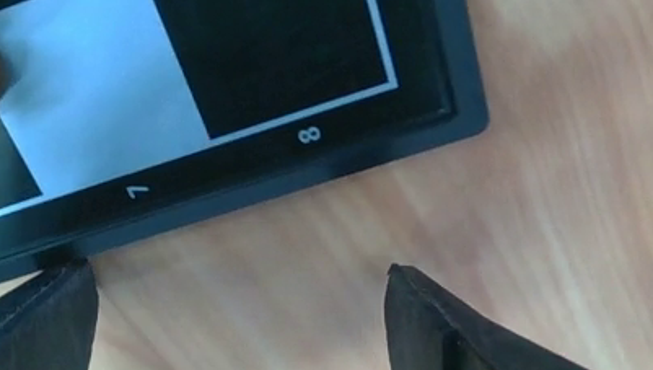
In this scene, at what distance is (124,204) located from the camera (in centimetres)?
13.8

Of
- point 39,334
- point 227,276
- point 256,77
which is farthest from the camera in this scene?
point 227,276

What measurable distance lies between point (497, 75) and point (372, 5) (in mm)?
29

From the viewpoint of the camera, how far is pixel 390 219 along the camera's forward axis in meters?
0.149

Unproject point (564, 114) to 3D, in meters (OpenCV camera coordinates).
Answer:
(0.047, -0.014, 0.143)

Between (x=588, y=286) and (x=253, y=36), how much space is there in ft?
0.312

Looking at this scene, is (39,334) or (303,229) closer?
(39,334)

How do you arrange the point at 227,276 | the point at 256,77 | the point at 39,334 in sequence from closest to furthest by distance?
the point at 39,334, the point at 256,77, the point at 227,276

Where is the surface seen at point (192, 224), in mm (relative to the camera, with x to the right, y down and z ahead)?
(-28, 8, 144)

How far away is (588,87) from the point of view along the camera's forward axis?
0.461 feet

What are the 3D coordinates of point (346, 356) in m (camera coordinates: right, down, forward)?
(0.004, 0.040, 0.165)

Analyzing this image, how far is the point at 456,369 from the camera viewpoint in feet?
0.306

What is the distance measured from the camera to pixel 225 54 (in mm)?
127

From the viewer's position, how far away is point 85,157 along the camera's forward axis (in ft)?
0.435

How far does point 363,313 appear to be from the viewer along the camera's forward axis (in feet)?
0.525

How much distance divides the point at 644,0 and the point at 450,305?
0.224 ft

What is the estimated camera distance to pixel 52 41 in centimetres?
12.2

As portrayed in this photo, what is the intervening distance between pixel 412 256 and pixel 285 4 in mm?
62

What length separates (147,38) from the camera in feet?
0.406

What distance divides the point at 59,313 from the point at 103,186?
2.8 centimetres

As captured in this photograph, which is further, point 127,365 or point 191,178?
point 127,365

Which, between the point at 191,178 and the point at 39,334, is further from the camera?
the point at 191,178
